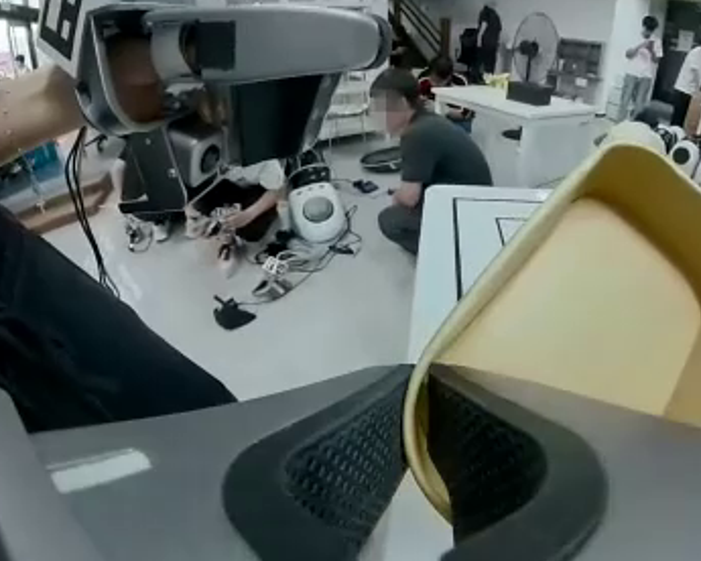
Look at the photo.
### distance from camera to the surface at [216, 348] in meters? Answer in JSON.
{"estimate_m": 1.37}

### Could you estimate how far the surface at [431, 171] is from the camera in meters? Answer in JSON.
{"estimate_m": 1.08}

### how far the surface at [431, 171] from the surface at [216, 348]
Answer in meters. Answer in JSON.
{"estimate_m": 1.17}

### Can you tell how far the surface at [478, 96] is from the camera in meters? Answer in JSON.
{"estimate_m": 1.33}

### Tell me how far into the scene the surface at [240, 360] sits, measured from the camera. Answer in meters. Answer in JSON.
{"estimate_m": 1.31}

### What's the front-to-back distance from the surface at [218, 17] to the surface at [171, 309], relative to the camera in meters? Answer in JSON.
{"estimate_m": 1.48}

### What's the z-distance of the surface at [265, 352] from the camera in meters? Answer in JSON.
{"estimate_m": 1.33}

